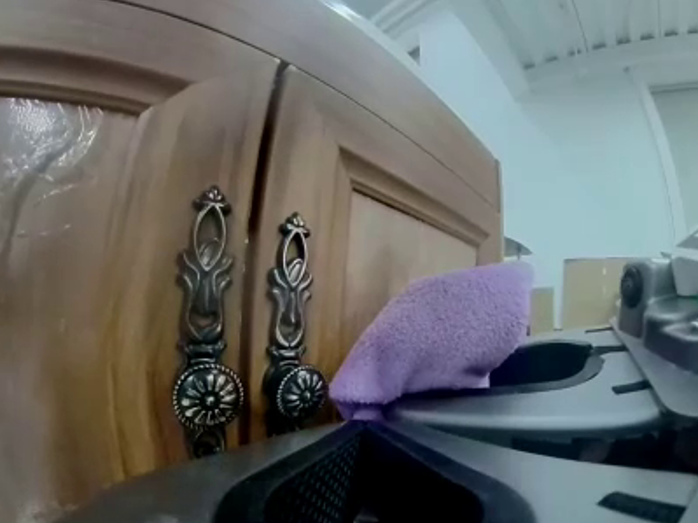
Q1. Looking at the picture, what's the actual width of the purple cloth near (441, 336)?
a. 8.9 centimetres
b. 4.4 centimetres
A1. b

Q2. I'd like the distance from the camera to the purple cloth near (441, 336).
a. 6.0 centimetres
b. 9.7 centimetres
A2. b

